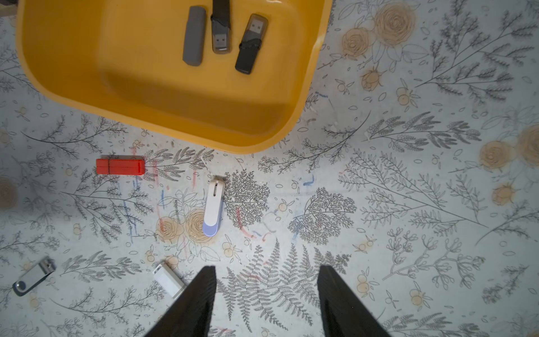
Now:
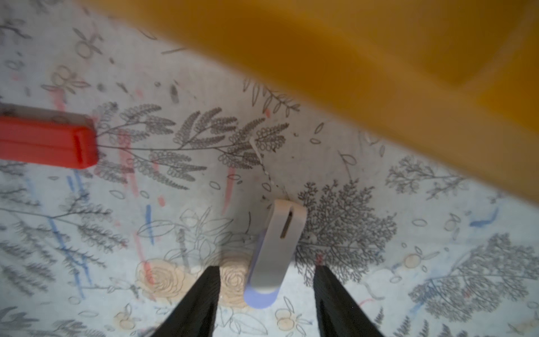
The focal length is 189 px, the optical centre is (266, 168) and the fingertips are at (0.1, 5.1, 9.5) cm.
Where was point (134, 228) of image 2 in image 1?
[156, 202]
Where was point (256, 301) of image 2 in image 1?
[207, 232]
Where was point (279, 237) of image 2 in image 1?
[212, 196]
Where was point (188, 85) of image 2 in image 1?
[177, 140]
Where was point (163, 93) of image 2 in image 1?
[169, 144]
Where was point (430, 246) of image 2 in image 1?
[289, 198]
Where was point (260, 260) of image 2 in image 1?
[206, 207]
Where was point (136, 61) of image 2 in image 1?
[160, 135]
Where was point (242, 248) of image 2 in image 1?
[202, 207]
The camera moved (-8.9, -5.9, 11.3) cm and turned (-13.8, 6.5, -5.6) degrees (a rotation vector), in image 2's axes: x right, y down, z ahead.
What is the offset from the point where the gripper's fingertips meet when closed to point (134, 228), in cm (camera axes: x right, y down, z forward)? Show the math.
Same point in image 1: (156, 202)
Lens distortion: small
With the camera's turn undone = (156, 202) rotated by (13.8, -6.5, 5.6) degrees = (125, 144)
Parallax in y = 144 - 228 = -84 px
Pixels from centre = 144 - 168 = -24 px
Depth = (focal length · move down - pixels from centre · move ahead) / parallax = (189 · (-5.9) - (-24) · 11.3) / (-84) = (-1115.1 - (-271.2)) / (-84) = -843.9 / (-84) = 10.0 cm
Right of the camera ≈ -7.0 cm
Down from the camera ≈ 3.0 cm
From the fingertips = (right, down, depth) - fingertips = (-7.0, 3.0, 10.0) - (0.1, 5.1, 9.5) = (-7.1, -2.1, 0.5) cm
Would closing now pinch that exact spot? no
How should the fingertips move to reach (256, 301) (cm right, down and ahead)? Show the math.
Same point in image 1: (207, 232)
Lens distortion: small
With the camera's turn undone = (207, 232) rotated by (13.8, -6.5, 5.6) degrees = (182, 179)
Parallax in y = 179 - 301 = -122 px
Pixels from centre = 179 - 168 = 11 px
Depth = (focal length · move down - pixels from centre · move ahead) / parallax = (189 · (-5.9) - 11 · 11.3) / (-122) = (-1115.1 - 124.3) / (-122) = -1239.4 / (-122) = 10.2 cm
Right of the camera ≈ -0.6 cm
Down from the camera ≈ 6.7 cm
From the fingertips = (right, down, depth) - fingertips = (-0.6, 6.7, 10.2) - (0.1, 5.1, 9.5) = (-0.7, 1.6, 0.7) cm
Would closing now pinch that exact spot? maybe
